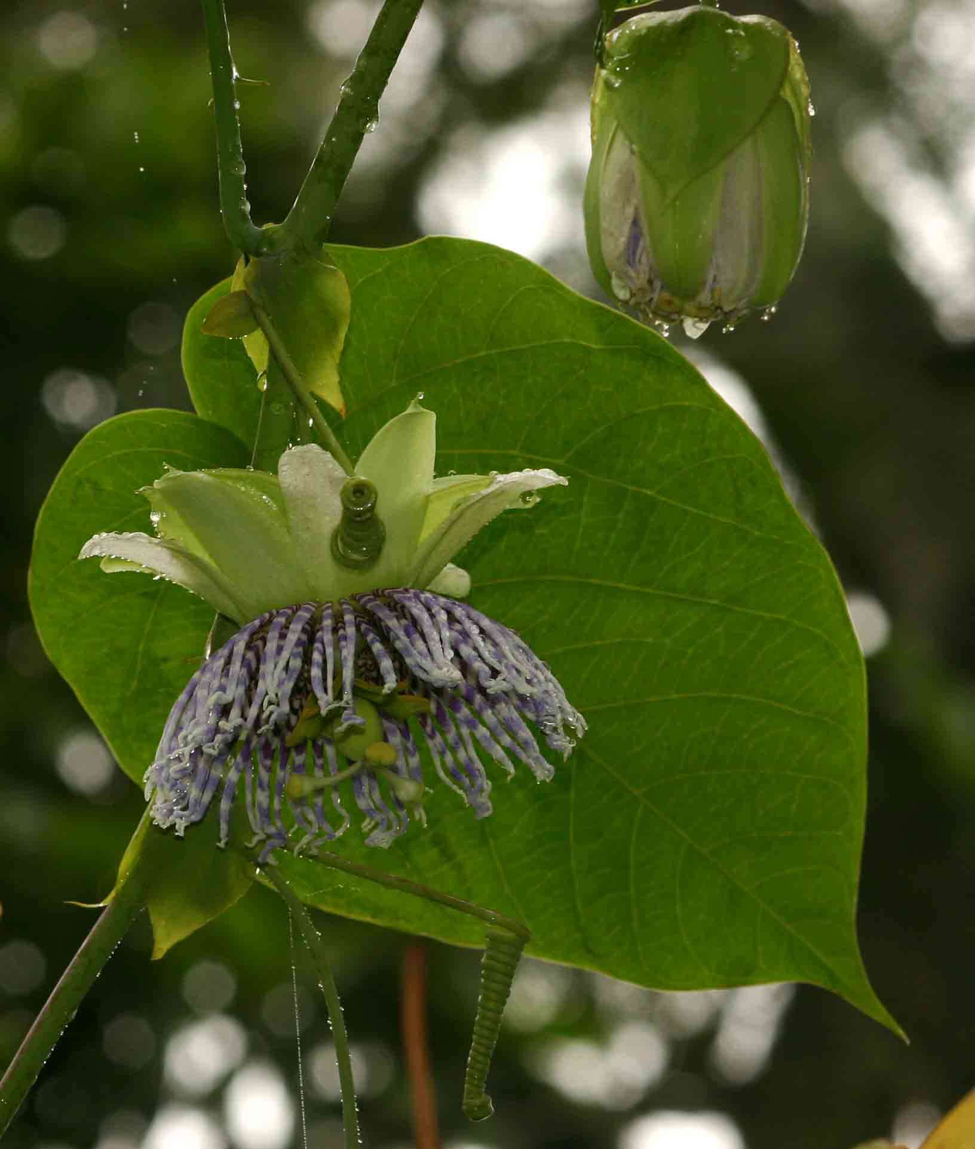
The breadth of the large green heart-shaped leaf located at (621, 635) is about 12.9 centimetres.
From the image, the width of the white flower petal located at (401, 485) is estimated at 1.3 centimetres.
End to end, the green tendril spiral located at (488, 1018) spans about 3.0 centimetres.
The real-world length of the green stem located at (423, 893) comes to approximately 3.7 centimetres.
